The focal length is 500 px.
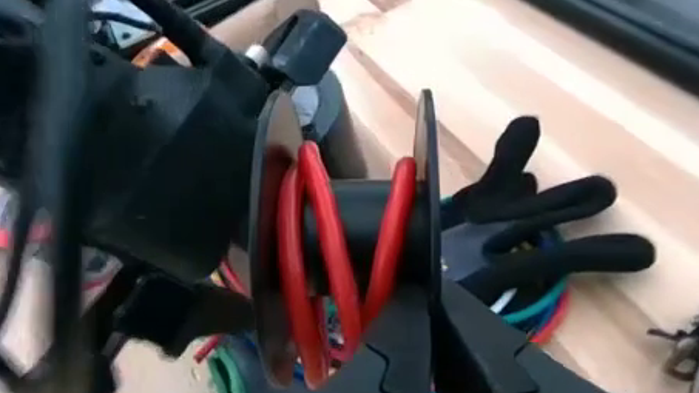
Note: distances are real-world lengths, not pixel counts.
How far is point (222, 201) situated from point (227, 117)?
0.073 feet

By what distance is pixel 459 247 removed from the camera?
254 mm

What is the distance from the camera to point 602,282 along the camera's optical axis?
0.831ft

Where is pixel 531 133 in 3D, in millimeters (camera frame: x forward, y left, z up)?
(277, -102, 35)

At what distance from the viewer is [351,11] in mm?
494

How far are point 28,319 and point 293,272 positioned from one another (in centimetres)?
30.2

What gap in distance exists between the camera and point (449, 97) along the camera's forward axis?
1.242 ft

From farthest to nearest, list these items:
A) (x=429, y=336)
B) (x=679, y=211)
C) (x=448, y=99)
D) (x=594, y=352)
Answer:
(x=448, y=99), (x=679, y=211), (x=594, y=352), (x=429, y=336)

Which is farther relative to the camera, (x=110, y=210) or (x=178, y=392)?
(x=178, y=392)

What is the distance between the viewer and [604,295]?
24.9 centimetres

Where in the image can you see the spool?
[423, 211]

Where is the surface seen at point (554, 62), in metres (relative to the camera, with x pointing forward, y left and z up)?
(0.377, -0.156, 0.102)

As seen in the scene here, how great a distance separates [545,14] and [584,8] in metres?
0.039

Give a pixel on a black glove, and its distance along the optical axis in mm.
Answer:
(548, 211), 259 mm

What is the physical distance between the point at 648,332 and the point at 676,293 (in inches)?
1.12

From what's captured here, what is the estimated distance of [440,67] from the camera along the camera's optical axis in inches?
15.96

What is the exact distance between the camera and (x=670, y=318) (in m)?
0.233

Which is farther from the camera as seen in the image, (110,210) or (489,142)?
(489,142)

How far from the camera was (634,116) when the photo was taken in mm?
323
